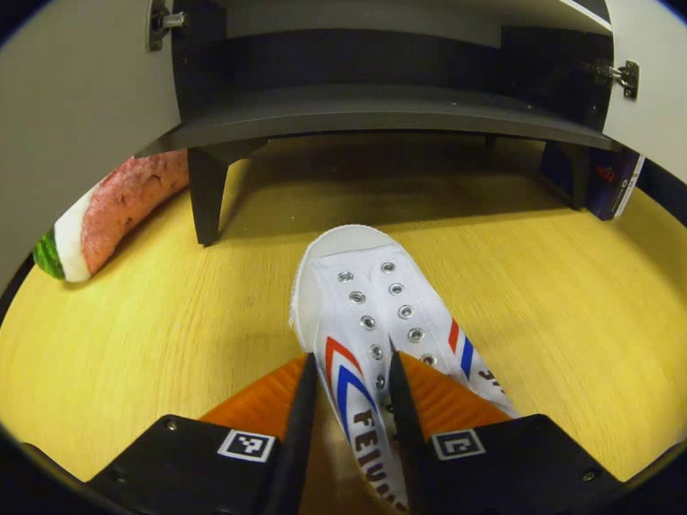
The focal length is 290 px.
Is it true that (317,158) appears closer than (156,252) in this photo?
No

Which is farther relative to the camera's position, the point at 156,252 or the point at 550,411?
the point at 156,252

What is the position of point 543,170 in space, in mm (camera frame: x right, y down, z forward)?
(314, -150, 356)

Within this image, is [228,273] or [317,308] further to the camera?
[228,273]

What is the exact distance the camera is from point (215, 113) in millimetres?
195

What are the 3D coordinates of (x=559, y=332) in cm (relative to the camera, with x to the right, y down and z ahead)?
(16.6, 6.9, 17.1)

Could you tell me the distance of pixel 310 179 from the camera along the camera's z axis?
0.341 m

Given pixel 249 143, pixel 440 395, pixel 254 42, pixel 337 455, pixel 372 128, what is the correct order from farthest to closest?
1. pixel 254 42
2. pixel 249 143
3. pixel 372 128
4. pixel 337 455
5. pixel 440 395

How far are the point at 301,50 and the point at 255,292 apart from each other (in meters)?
0.384

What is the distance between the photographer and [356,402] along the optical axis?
0.398 ft

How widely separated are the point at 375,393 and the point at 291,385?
1.62 inches

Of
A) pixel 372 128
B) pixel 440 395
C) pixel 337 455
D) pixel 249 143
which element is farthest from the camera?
pixel 249 143

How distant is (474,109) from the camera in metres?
0.199

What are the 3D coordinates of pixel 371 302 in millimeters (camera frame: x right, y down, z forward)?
(16, 30, 166)

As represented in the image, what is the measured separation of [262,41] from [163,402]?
0.484 meters

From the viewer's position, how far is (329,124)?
171mm

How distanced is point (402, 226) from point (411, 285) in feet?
0.359

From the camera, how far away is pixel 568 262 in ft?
0.735

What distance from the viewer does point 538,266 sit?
224mm

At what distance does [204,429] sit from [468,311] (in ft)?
0.612

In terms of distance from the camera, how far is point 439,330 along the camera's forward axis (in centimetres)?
15.3

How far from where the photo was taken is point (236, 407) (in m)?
0.096

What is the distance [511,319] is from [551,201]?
0.232 meters
